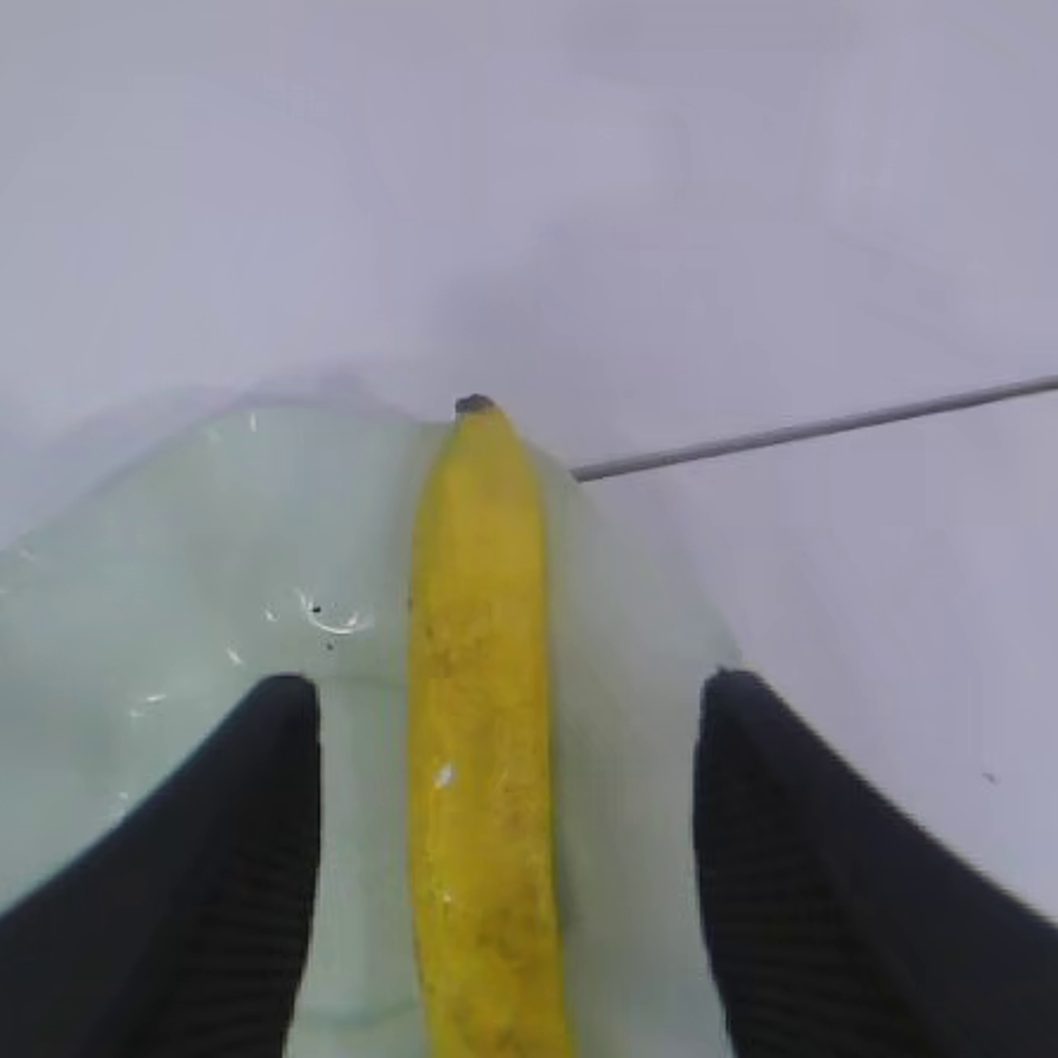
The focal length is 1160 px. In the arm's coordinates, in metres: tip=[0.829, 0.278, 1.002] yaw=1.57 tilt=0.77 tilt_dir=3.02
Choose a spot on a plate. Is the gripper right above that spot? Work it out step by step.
Plate: pixel (112, 724)
Where the gripper would land: (415, 861)
Offset right in the image ≈ -0.082 m
Offset up in the image ≈ 0.035 m
Image right, in the arm's axes = (cos(yaw), sin(yaw)) = (cos(1.57), sin(1.57)) = (0.001, 1.000)
Image up, in the arm's axes = (-sin(yaw), cos(yaw)) = (-1.000, 0.001)
Move = offset right × image right + offset up × image up = -0.082 × (0.001, 1.000) + 0.035 × (-1.000, 0.001) = (-0.035, -0.082) m
Goal = tip + move = (0.829, 0.278) + (-0.035, -0.082) = (0.794, 0.196) m
Length of the move = √((-0.035)² + (-0.082)²) = 0.089 m
Lined up (within 0.02 m)? 0.089 ≥ 0.02, so no
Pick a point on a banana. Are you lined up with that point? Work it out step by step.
Banana: pixel (492, 724)
Where the gripper would land: (415, 861)
Offset right in the image ≈ 0.018 m
Offset up in the image ≈ 0.032 m
Image right, in the arm's axes = (cos(yaw), sin(yaw)) = (cos(1.57), sin(1.57)) = (0.001, 1.000)
Image up, in the arm's axes = (-sin(yaw), cos(yaw)) = (-1.000, 0.001)
Move = offset right × image right + offset up × image up = 0.018 × (0.001, 1.000) + 0.032 × (-1.000, 0.001) = (-0.032, 0.018) m
Goal = tip + move = (0.829, 0.278) + (-0.032, 0.018) = (0.797, 0.296) m
Length of the move = √((-0.032)² + 0.018²) = 0.037 m
Lined up (within 0.02 m)? 0.037 ≥ 0.02, so no
